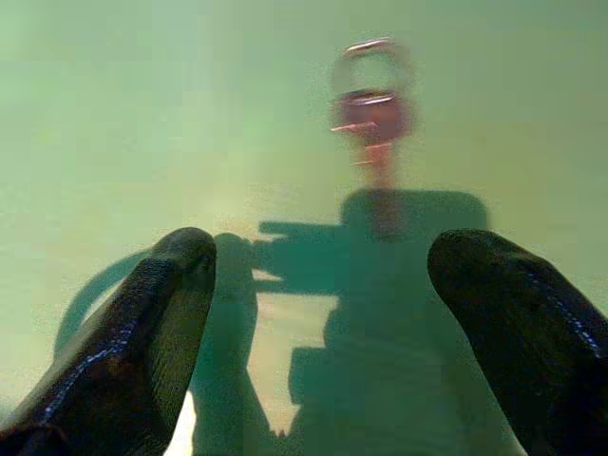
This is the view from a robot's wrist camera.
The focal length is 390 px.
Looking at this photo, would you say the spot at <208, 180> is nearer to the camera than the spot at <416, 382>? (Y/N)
N
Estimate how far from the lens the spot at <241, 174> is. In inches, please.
5
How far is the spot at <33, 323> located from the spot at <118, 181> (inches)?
2
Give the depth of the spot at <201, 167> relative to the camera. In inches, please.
5
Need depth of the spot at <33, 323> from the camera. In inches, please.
4
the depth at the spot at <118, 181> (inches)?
5
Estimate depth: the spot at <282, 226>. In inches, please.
5
